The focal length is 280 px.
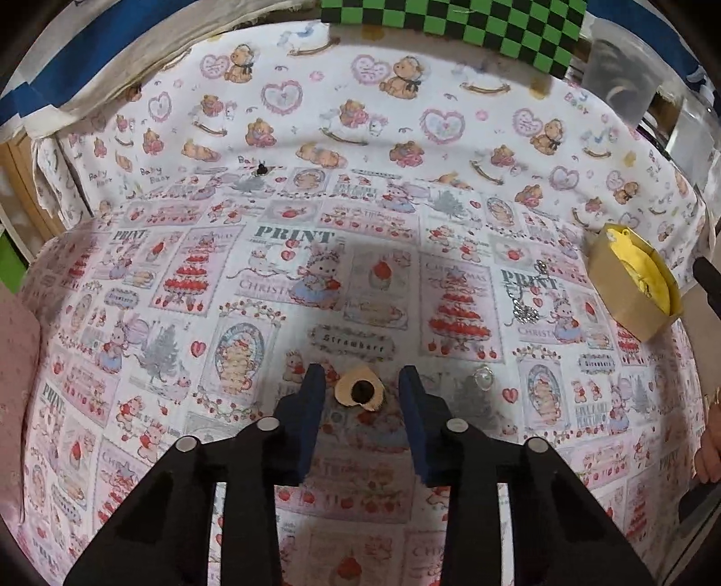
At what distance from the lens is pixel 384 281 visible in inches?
6.49

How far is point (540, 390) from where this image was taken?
13.2 cm

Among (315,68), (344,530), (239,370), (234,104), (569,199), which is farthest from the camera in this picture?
(569,199)

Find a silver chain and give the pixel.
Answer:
[527,313]

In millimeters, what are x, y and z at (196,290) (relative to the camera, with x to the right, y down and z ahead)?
(-102, -7, 153)

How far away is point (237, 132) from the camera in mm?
203

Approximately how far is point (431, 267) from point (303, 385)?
0.11m

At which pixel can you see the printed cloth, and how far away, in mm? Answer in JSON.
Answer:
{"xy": [149, 289], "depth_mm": 154}

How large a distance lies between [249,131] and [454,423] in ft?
0.86

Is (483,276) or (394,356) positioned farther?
(483,276)

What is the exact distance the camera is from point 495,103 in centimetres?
15.6

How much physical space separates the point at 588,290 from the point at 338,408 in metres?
0.23

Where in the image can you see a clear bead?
(481, 377)

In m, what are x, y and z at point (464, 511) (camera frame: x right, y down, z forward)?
(0.023, 0.047, 0.045)

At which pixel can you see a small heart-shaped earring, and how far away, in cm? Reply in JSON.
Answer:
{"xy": [359, 391], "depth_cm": 12.6}

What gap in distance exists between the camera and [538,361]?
14.3 cm

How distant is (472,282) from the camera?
0.567 ft

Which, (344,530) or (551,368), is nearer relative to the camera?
(344,530)

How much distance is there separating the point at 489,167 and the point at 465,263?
0.11m

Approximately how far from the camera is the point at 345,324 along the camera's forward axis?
0.15 metres

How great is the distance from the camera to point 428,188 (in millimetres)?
225
